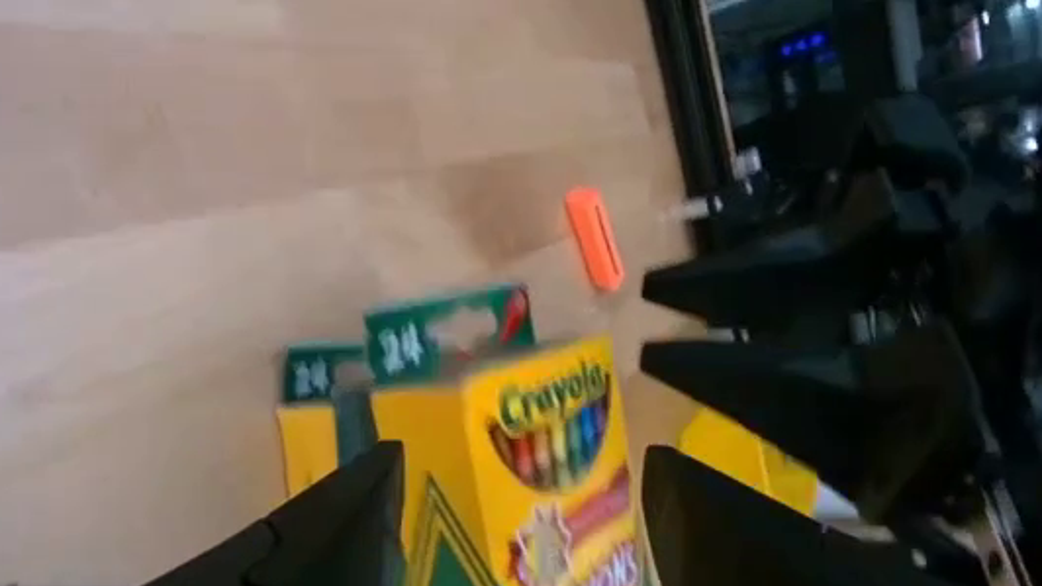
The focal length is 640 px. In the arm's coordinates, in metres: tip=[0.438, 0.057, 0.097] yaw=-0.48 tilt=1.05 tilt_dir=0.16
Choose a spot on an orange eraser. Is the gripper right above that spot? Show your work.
Orange eraser: pixel (584, 204)
Going straight down, the gripper lands at: (192, 474)
Error right in the picture ≈ 0.203 m
Error up in the picture ≈ 0.146 m
Picture right, in the arm's axes = (cos(yaw), sin(yaw)) = (cos(-0.48), sin(-0.48)) = (0.887, -0.462)
Picture up, in the arm's axes = (-sin(yaw), cos(yaw)) = (0.462, 0.887)
Move = error right * picture right + error up * picture up = 0.203 * (0.887, -0.462) + 0.146 * (0.462, 0.887) = (0.248, 0.036) m
Target = tip + move = (0.438, 0.057) + (0.248, 0.036) = (0.686, 0.093) m
Length of the move = sqrt(0.248^2 + 0.036^2) = 0.251 m
Lined up (within 0.02 m)? 0.251 >= 0.02, so no
